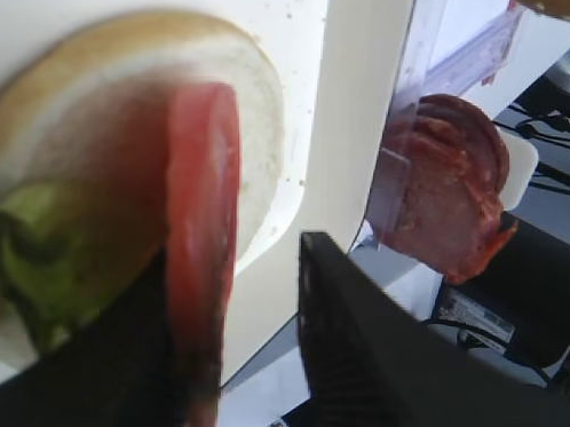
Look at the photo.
tool-frame up/down offset to the placed tomato slice at pixel (203, 227) (inches; positive means up) ... 0.9
